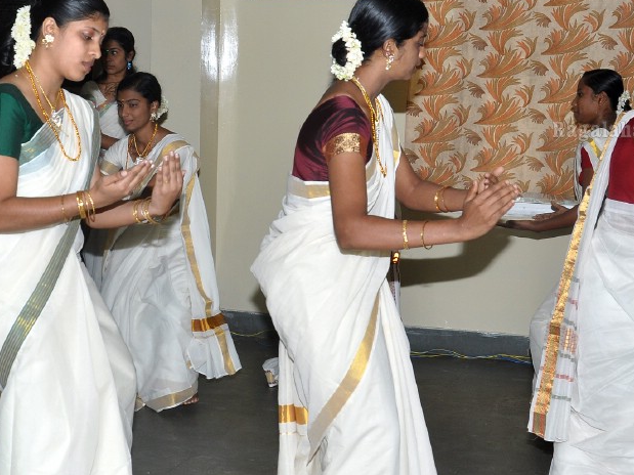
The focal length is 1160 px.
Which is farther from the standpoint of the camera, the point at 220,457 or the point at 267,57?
the point at 267,57

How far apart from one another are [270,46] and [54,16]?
3.42m

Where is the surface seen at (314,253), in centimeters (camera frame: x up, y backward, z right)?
(-4, -294, -1)

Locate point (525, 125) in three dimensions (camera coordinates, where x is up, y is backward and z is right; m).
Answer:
(0.56, -5.80, 1.03)

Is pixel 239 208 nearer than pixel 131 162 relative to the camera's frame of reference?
No

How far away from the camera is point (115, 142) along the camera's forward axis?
5336 millimetres

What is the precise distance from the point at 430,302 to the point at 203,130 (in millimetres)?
1506

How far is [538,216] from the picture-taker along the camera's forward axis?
5146mm

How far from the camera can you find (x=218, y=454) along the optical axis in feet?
14.1

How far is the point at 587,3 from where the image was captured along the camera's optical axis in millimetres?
5676

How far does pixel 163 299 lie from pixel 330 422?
2.20 meters

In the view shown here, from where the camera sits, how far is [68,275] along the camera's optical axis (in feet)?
9.54

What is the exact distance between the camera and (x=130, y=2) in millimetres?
6131

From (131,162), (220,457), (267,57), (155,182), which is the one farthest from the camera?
(267,57)

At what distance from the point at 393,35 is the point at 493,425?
7.68 feet

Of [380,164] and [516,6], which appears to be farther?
[516,6]

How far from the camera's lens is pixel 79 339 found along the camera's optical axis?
288cm

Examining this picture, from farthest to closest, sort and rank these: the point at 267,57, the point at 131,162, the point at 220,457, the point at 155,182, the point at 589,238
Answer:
the point at 267,57 > the point at 131,162 > the point at 220,457 > the point at 589,238 > the point at 155,182

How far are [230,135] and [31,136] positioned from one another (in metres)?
3.52

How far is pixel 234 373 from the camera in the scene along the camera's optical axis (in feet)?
17.7

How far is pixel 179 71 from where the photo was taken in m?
5.99

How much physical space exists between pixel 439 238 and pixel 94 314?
91 centimetres

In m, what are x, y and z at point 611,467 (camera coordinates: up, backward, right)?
(-0.67, -3.39, 0.85)
